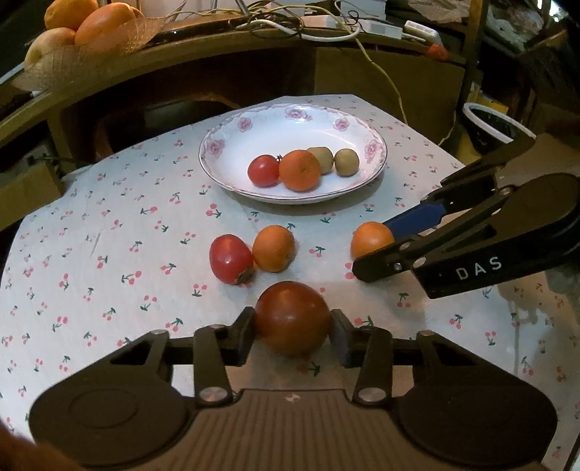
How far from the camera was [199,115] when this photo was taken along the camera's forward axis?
1.227 feet

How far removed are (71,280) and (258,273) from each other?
0.551 ft

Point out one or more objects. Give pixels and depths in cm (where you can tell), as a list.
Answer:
- dark wooden desk (217, 61): 36.8 cm
- white-rimmed bin (489, 123)
- large dark red tomato (291, 315): 12.5 cm
- flowered white plate (225, 174)

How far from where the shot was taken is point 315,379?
0.142 metres

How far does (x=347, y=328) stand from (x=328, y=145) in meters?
0.225

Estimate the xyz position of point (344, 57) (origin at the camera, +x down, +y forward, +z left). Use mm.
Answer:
(-321, 357, -87)

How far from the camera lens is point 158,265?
0.189m

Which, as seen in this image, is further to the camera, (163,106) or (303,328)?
(163,106)

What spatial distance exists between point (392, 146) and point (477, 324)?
0.758 ft

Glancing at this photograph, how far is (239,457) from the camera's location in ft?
0.129

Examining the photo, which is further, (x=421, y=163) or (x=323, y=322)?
(x=421, y=163)

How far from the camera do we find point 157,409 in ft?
0.162

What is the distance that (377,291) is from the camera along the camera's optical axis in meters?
0.178

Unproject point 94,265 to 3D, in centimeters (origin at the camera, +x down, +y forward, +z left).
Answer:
(1.3, 18.6, 16.9)

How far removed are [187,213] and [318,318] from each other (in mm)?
157

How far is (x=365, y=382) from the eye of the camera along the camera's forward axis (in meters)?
0.065

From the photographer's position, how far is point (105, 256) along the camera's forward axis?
0.631ft

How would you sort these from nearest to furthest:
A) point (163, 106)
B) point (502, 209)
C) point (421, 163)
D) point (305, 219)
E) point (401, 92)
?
point (502, 209) < point (305, 219) < point (421, 163) < point (163, 106) < point (401, 92)
